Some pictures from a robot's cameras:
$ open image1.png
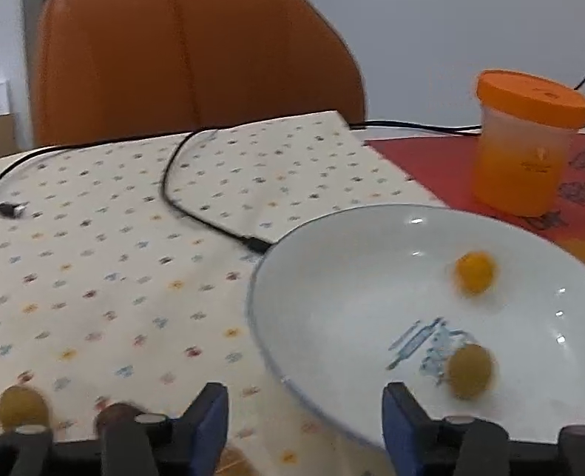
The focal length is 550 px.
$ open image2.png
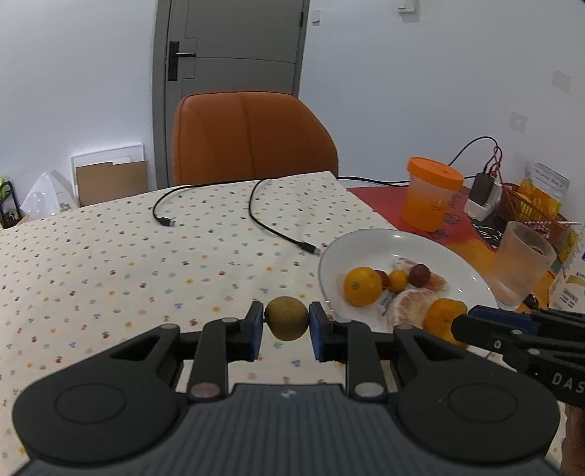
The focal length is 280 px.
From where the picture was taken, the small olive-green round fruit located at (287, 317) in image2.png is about 13.4 cm away.
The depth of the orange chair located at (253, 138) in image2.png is 64.8 cm.
